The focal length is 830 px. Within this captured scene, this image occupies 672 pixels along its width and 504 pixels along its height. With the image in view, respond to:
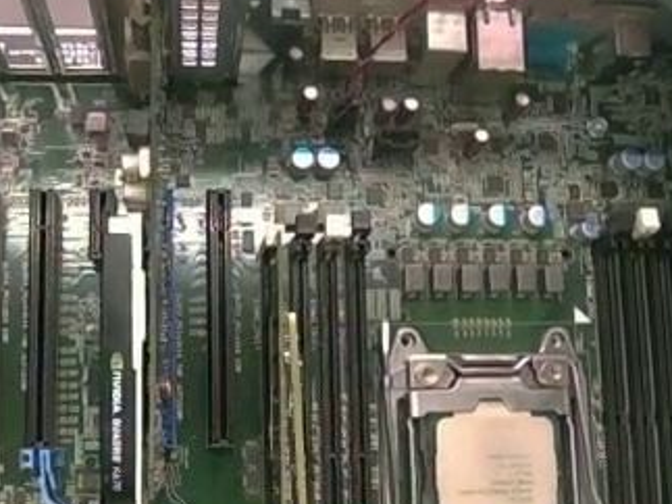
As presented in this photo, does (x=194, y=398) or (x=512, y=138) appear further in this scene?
(x=512, y=138)

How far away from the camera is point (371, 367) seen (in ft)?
0.968

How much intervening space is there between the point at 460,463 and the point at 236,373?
0.084 metres

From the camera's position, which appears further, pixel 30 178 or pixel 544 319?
pixel 544 319

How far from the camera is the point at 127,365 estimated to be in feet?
0.697

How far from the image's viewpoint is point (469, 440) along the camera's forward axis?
0.288 metres

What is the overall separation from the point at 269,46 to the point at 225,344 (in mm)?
112

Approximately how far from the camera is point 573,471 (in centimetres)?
29.3

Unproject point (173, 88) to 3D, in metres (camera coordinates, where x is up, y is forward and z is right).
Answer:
(0.060, 0.307, -0.060)

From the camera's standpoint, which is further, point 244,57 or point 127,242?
point 244,57

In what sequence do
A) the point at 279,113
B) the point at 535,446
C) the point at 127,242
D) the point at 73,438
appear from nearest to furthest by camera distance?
the point at 127,242, the point at 73,438, the point at 535,446, the point at 279,113

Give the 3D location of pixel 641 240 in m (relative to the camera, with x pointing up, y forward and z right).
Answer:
(0.003, 0.311, 0.110)

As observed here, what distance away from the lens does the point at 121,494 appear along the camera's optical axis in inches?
8.07

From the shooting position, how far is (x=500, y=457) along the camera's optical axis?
0.288 meters

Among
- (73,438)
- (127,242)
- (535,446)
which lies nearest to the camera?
(127,242)

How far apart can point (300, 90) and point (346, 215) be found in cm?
5.7

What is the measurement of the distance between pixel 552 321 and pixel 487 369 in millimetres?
33

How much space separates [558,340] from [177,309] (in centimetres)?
13.9

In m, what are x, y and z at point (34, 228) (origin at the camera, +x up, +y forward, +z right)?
(0.008, 0.278, -0.104)

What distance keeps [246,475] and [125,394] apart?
0.271ft

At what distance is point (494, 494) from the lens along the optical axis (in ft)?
0.933

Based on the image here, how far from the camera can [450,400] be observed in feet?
0.955

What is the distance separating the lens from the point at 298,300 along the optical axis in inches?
11.46
